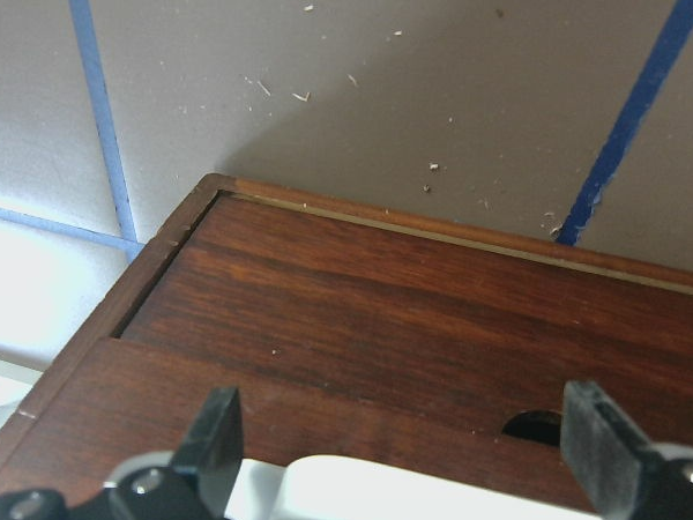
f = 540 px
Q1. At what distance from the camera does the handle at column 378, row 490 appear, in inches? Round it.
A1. The camera is 7 inches from the handle at column 378, row 490.

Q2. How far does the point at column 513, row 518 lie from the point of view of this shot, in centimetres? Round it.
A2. Close to 16 centimetres.

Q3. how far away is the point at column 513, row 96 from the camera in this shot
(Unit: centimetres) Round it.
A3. I'd estimate 22 centimetres.

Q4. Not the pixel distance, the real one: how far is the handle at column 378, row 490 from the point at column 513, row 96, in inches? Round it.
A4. Around 6 inches, point to point.

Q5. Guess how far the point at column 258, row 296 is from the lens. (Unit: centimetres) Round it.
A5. The point at column 258, row 296 sits about 22 centimetres away.

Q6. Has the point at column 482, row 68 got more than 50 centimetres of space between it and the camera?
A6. No

